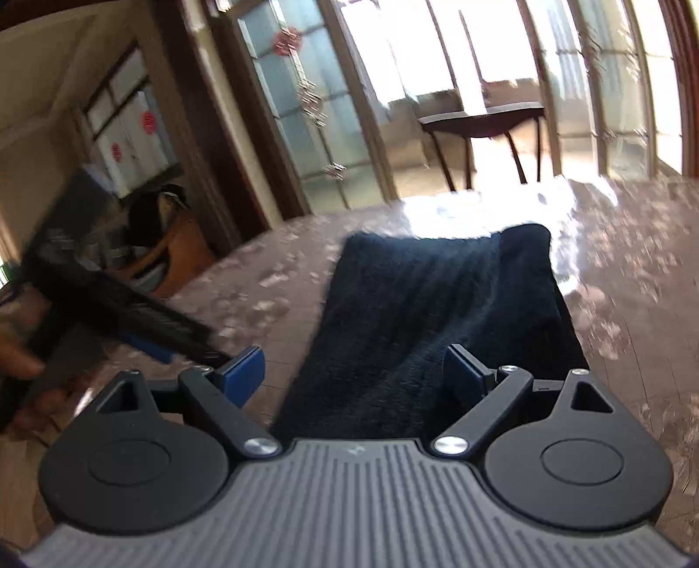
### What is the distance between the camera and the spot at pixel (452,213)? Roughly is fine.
Depth: 0.6 m.

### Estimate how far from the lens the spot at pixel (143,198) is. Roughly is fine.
The camera is 2.4 m from the spot at pixel (143,198).

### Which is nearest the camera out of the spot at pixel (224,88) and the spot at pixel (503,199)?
Going with the spot at pixel (503,199).

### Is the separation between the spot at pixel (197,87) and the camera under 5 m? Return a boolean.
True

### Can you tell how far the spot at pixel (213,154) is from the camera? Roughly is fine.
Estimated at 2.5 m.

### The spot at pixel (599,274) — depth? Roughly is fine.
The depth is 0.3 m.

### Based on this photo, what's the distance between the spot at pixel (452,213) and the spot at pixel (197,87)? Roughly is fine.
Looks like 2.7 m.

